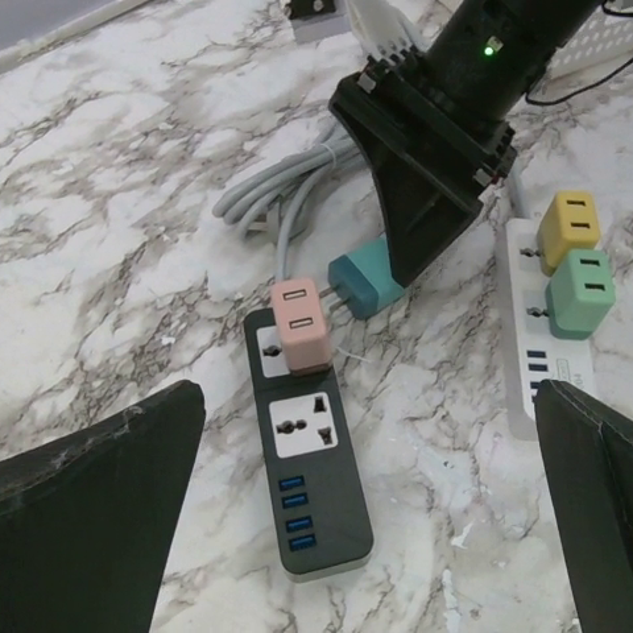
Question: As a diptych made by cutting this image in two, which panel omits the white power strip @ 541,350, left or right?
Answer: left

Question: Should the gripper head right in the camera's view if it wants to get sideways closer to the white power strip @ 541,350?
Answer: yes

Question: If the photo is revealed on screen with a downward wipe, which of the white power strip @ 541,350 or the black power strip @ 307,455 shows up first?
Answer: the white power strip

